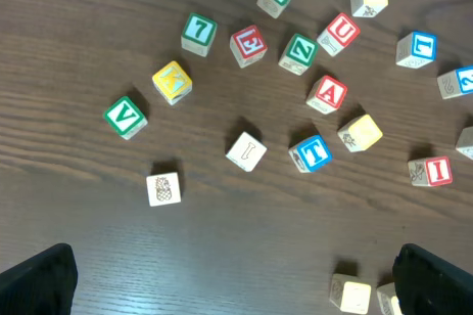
Within the frame, could more equal-width items be lined up side by side to the left of the yellow block @ (x=365, y=131) than to its right?

Yes.

In a per-half count of items, which half's total, right or left, does the yellow block @ (x=365, y=131) add to?

Right.

Which of the yellow-topped cube @ (x=172, y=81) or the yellow block @ (x=365, y=131) would a wiper moving downward from the image's top border reach sooner?

The yellow-topped cube.

